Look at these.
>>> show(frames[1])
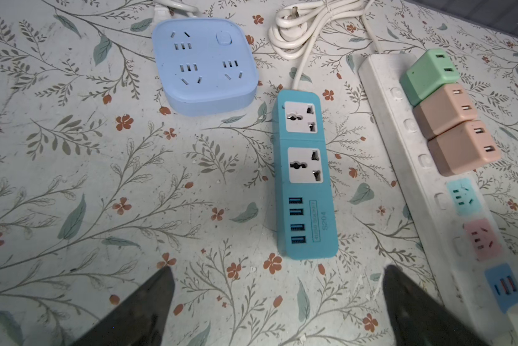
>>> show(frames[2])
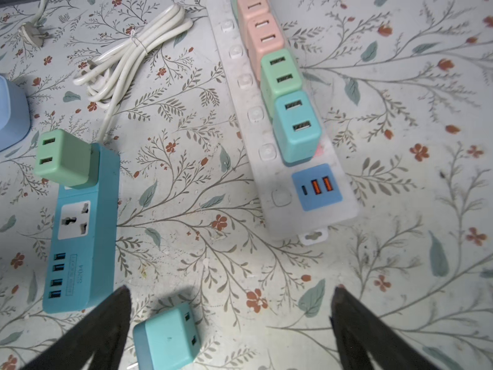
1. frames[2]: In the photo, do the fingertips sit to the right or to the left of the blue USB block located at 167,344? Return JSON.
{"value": "right"}
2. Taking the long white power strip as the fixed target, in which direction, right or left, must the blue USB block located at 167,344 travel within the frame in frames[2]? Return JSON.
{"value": "right"}
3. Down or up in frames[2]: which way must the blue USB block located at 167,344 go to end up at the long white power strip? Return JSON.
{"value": "up"}
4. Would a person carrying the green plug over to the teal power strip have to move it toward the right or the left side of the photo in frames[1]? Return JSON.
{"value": "left"}
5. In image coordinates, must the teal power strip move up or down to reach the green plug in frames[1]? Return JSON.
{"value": "up"}
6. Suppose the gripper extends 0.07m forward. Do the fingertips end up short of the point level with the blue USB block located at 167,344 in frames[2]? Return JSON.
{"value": false}
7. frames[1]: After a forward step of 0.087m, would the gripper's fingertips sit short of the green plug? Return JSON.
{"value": true}
